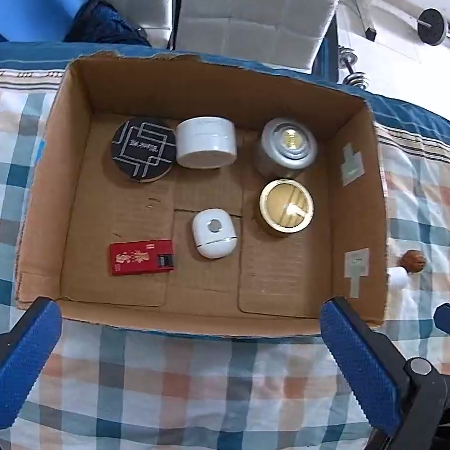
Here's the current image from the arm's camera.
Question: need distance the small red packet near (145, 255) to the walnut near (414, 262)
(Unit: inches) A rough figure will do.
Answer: About 14 inches apart.

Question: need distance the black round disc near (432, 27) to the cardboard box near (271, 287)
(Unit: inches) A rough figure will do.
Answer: About 91 inches apart.

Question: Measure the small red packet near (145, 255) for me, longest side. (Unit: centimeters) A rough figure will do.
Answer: Estimated 7 centimeters.

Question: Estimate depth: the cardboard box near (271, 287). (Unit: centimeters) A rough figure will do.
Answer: Close to 35 centimeters.

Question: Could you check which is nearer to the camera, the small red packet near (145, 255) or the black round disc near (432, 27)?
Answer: The small red packet, it seems.

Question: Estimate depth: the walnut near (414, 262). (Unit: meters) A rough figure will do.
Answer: Roughly 0.35 meters from the viewpoint.

